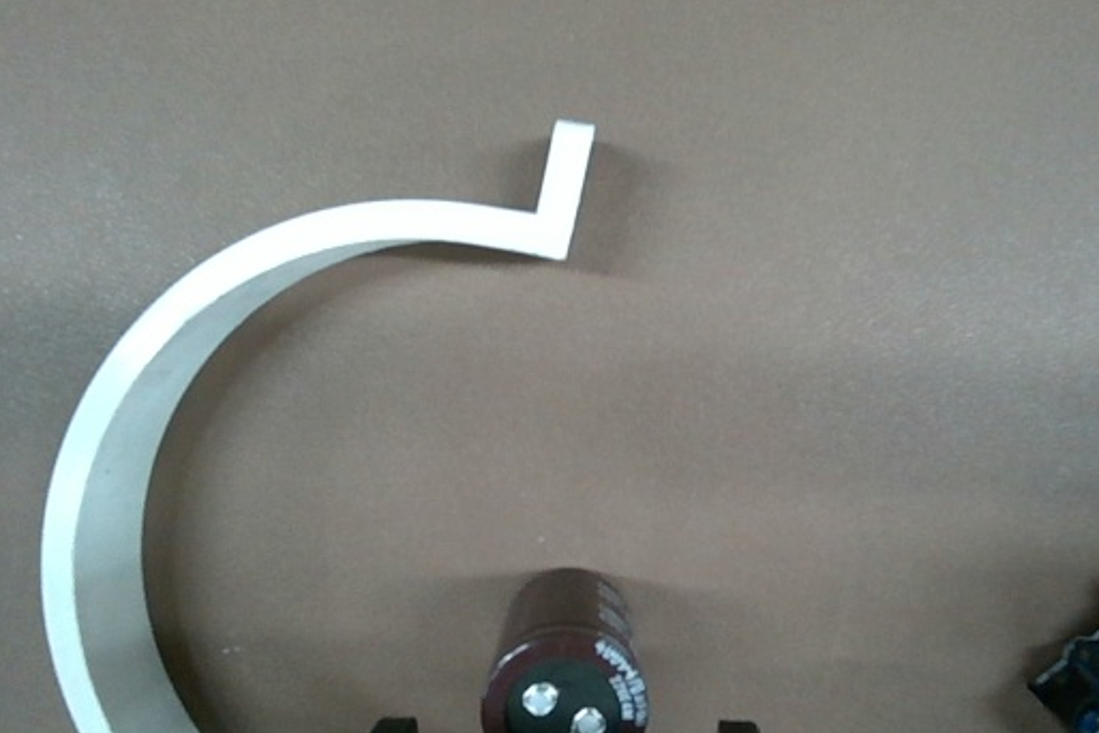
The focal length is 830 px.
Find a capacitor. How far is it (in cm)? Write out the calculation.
Pixel: (564, 701)
Opposite edges: (496, 656), (648, 702)
Apparent size = √((648 − 496)² + (702 − 656)²) = 159 px
Real size ≈ 2.8 cm
Distance = focal length × real size ÷ apparent size = 830 × 2.8 ÷ 159 = 14.6 cm
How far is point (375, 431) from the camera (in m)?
0.183
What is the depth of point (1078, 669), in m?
0.189
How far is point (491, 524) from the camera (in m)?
0.187
